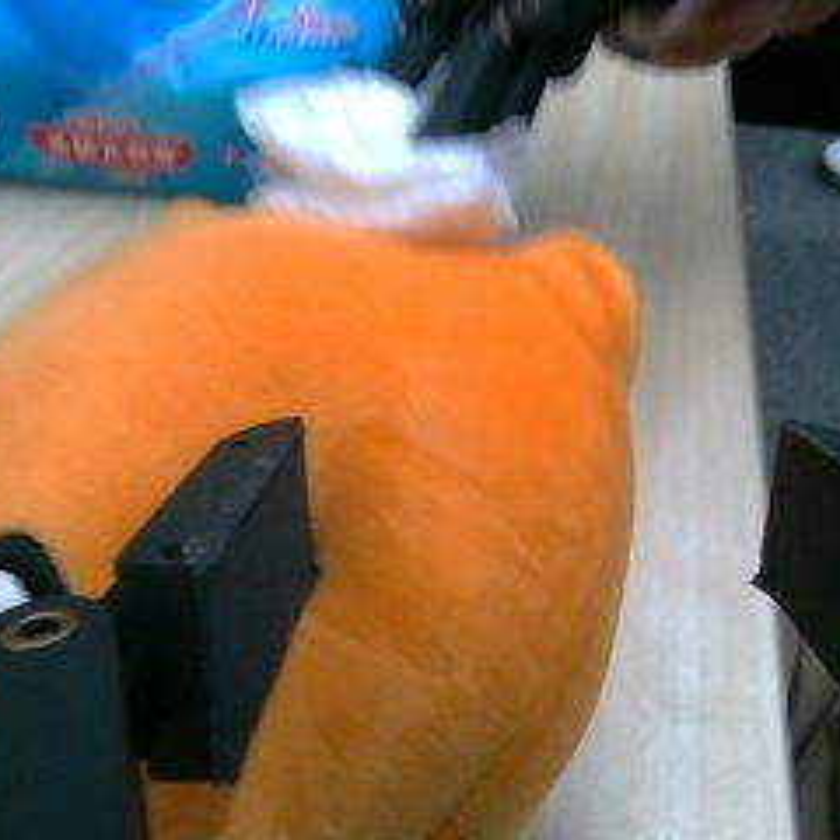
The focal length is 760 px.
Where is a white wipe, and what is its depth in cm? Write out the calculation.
Position in the image: (376, 180)
Edge pixels: (247, 129), (517, 174)
Span in the image = √((517 - 247)² + (174 - 129)²) = 274 px
Real span ≈ 4.8 cm
Distance from the camera = focal length × real span / span in the image = 760 × 4.8 / 274 = 13.3 cm
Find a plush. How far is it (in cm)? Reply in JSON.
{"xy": [442, 355], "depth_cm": 11.9}
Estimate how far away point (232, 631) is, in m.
0.069
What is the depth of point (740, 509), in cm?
21.3
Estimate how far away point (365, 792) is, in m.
0.101
